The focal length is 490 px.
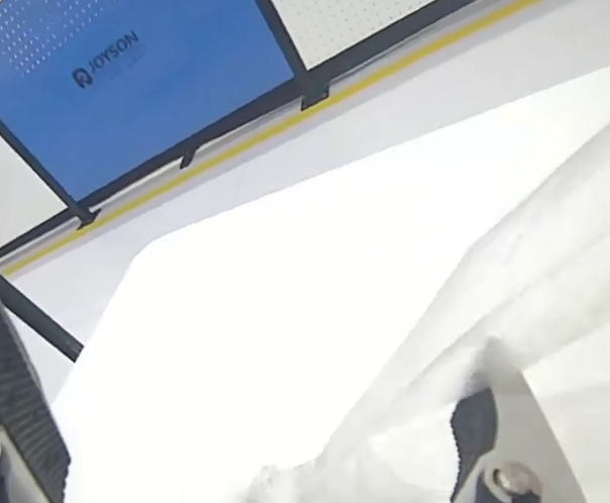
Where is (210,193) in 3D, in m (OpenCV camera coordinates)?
(-0.390, -0.243, 2.028)

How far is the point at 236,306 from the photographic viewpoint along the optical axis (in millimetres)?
312

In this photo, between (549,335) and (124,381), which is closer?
(549,335)

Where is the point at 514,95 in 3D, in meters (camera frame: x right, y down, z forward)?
(0.594, -0.442, 1.524)

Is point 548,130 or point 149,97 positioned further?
point 149,97

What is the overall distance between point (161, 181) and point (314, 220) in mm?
2209

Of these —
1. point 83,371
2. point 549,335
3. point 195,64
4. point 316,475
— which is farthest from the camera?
point 195,64

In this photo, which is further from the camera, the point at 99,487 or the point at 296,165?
the point at 296,165

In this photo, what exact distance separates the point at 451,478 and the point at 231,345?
151 mm

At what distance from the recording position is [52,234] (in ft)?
8.836

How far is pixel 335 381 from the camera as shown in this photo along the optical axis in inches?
9.02

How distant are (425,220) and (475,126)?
84mm

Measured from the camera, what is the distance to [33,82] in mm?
2069

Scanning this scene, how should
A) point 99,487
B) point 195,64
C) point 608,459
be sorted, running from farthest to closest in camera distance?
point 195,64 > point 99,487 > point 608,459

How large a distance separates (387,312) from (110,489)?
7.09 inches

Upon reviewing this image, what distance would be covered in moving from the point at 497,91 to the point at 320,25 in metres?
0.843

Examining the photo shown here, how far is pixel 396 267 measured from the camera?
0.875ft

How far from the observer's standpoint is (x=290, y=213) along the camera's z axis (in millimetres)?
361

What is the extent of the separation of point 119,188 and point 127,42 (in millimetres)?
709

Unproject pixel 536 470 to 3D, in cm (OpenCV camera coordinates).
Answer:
(4.2, 3.9, 8.7)

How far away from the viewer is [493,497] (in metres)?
0.081

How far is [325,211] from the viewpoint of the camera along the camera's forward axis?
1.116ft

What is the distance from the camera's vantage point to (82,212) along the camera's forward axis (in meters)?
2.439
